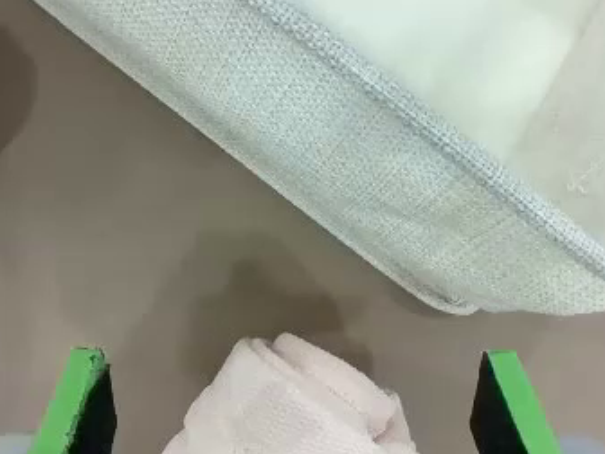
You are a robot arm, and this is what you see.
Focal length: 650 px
measured depth of the surface at (434, 283) - 224mm.
the surface at (8, 163) range from camera - 233mm.
the surface at (569, 186) depth value - 215mm.
lens-to-surface at (533, 213) distance - 139mm.
the surface at (42, 204) observed depth - 235mm.
the surface at (434, 283) / the surface at (386, 263) distance - 26mm.
the surface at (141, 379) camera range - 238mm.
distance from camera to the surface at (386, 263) - 244mm.
